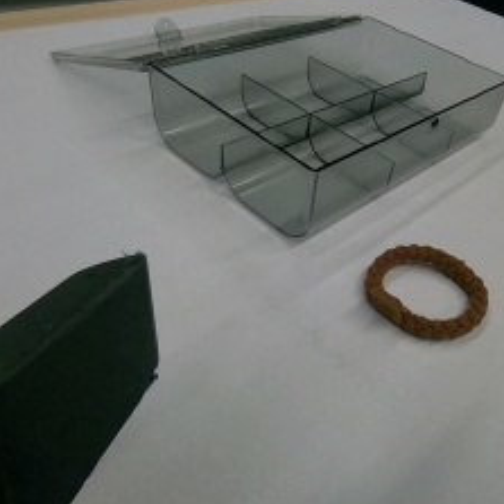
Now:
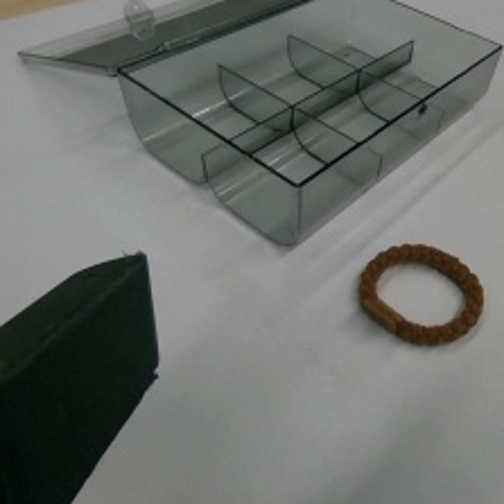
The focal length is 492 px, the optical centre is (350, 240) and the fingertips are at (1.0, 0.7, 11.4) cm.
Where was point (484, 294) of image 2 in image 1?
[489, 297]
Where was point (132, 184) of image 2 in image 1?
[148, 174]
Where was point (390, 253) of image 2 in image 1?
[398, 251]
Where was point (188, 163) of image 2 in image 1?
[206, 158]
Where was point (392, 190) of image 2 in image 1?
[400, 200]
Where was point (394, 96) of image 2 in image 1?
[405, 119]
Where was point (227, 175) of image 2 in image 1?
[244, 169]
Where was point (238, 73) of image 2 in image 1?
[260, 83]
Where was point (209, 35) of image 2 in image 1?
[237, 44]
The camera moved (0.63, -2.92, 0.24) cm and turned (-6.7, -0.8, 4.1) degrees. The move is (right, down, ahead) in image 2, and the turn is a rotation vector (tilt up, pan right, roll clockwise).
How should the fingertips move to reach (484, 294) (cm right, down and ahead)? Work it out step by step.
In image 1: (489, 297)
Lens distortion: small
With the camera's turn undone = (489, 297) rotated by (6.7, 0.8, -4.1) degrees = (497, 229)
Shift in y = 229 - 294 = -65 px
Pixels from centre = 229 - 240 = -11 px
Depth = (focal length × move down - pixels from centre × move ahead) / shift = (492 × (-2.92) - (-11) × 0.24) / (-65) = (-1436.64 - (-2.64)) / (-65) = -1434 / (-65) = 22.1 cm
Right of the camera = (x - centre x) × depth / focal length = (484 - 350) × 22.1 / 492 = 6.0 cm
Down from the camera = (y - centre y) × depth / focal length = (294 - 240) × 22.1 / 492 = 2.4 cm
Offset = (right, down, depth) - fingertips = (6.0, 2.4, 22.1) - (1.0, 0.7, 11.4) = (5.0, 1.7, 10.7) cm
Between the fingers? no
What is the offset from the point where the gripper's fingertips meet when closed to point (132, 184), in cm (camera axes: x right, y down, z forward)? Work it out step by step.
In image 1: (148, 174)
Lens distortion: small
With the camera's turn undone = (148, 174) rotated by (6.7, 0.8, -4.1) degrees = (145, 130)
Shift in y = 130 - 184 = -54 px
Pixels from centre = 130 - 240 = -110 px
Depth = (focal length × move down - pixels from centre × move ahead) / shift = (492 × (-2.92) - (-110) × 0.24) / (-54) = (-1436.64 - (-26.4)) / (-54) = -1410.24 / (-54) = 26.1 cm
Right of the camera = (x - centre x) × depth / focal length = (132 - 350) × 26.1 / 492 = -11.6 cm
Down from the camera = (y - centre y) × depth / focal length = (184 - 240) × 26.1 / 492 = -3.0 cm
Offset = (right, down, depth) - fingertips = (-11.6, -3.0, 26.1) - (1.0, 0.7, 11.4) = (-12.6, -3.7, 14.7) cm
Between the fingers? no
